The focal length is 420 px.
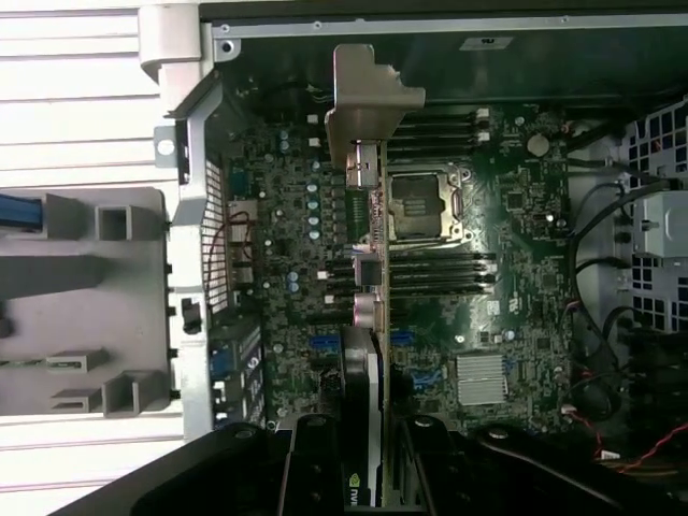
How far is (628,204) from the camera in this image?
382mm

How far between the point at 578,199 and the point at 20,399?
1.811 feet

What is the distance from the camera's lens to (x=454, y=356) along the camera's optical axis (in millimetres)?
386

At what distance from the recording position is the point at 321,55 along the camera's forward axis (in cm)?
26.0

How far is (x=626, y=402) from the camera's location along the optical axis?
0.370 metres

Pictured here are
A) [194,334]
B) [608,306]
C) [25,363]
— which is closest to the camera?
[194,334]

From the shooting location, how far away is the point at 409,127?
0.377 m

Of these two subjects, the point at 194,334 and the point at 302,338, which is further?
the point at 302,338

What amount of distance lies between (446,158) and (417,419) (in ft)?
1.014

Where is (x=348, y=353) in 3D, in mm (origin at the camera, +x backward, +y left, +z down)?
(-139, -2, 30)

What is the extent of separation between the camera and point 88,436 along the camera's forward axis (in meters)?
0.397

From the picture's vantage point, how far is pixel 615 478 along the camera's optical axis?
8.2 cm

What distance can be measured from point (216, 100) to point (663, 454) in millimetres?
400

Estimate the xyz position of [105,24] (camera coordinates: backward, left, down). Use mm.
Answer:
(-389, 220, -222)

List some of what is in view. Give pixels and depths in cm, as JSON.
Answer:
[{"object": "bent silver sheet-metal end bracket", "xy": [372, 90], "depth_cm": 12.0}]

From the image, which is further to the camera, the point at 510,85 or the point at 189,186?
the point at 510,85

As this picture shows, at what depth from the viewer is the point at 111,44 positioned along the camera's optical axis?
0.389m

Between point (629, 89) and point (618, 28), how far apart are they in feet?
0.513
